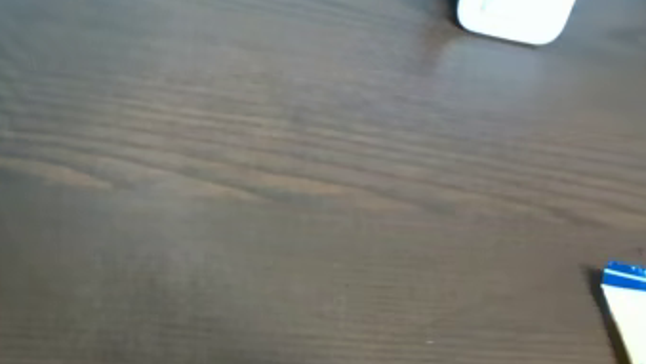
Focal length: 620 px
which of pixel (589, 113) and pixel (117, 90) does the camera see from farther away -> pixel (589, 113)
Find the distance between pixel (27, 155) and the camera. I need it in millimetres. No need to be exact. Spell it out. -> three hundred nine millimetres
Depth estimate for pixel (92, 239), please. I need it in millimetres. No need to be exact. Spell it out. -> two hundred eighty millimetres
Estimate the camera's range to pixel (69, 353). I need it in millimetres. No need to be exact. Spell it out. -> two hundred thirty-seven millimetres
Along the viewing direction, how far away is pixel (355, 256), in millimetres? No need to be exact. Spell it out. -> three hundred four millimetres
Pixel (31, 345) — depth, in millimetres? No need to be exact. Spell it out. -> two hundred thirty-six millimetres
